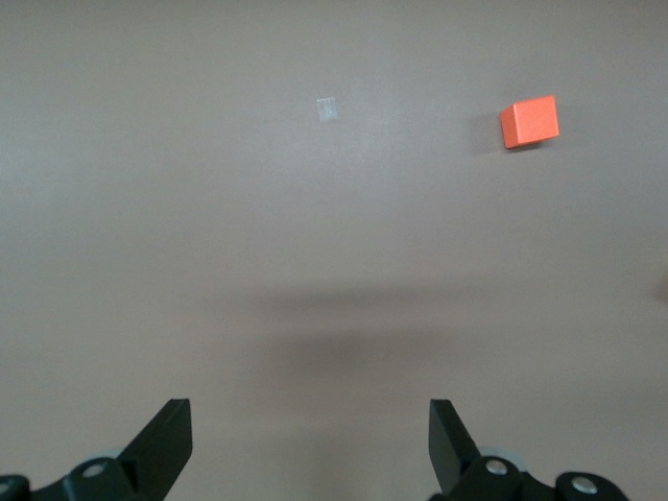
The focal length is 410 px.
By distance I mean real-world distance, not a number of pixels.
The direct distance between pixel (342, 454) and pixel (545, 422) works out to 30.1 cm.
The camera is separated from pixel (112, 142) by 56.2 cm.
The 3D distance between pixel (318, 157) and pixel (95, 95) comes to 32.2 cm.
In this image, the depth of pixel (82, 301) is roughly 59.9 cm.
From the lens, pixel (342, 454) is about 61.0 cm away.
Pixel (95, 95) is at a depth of 55.4 cm.
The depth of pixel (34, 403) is 62.8 cm.
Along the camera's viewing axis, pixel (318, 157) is 54.8 cm out.
